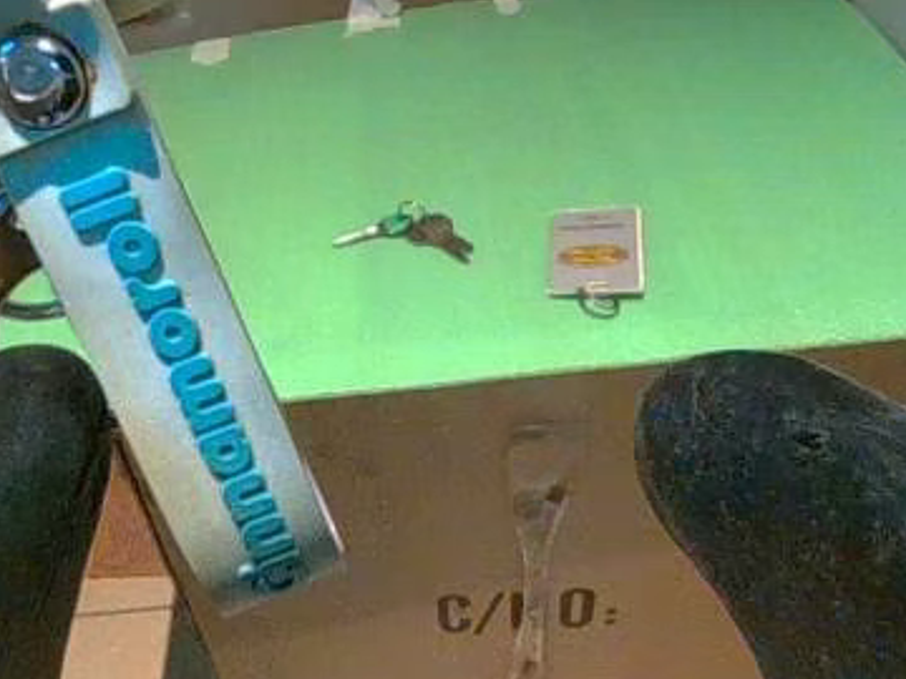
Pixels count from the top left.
1. Compared with the small card at (595,245), does the key tag at (23,61) need the focus ring turned more toward minimum focus?
yes
2. Sorting objects by depth in ascending order, with depth measured from the camera, which comes last, the key tag at (23,61) or the small card at (595,245)?
the small card
3. A hand sweeping in sideways from the left side of the frame would come level with which one first, the small card at (595,245) or the key tag at (23,61)?
the key tag
4. Was the camera aimed too far left to have the key tag at (23,61) centred?
no
5. To centre the small card at (595,245) in a zoomed-in view, which direction should the view window pan, right or left?
right
